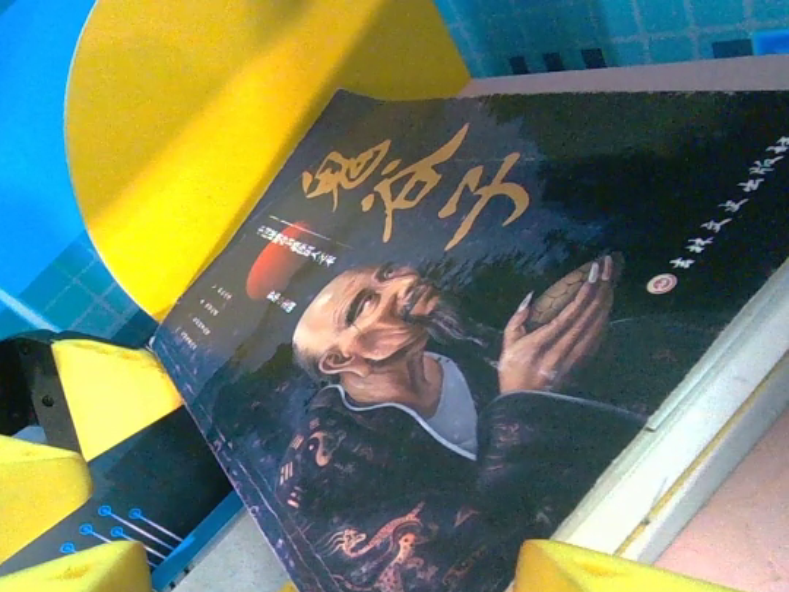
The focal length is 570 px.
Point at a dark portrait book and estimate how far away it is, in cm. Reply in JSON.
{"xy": [488, 315], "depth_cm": 13.1}
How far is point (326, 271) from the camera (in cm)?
18.9
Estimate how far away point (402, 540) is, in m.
0.11
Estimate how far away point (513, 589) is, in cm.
9.5
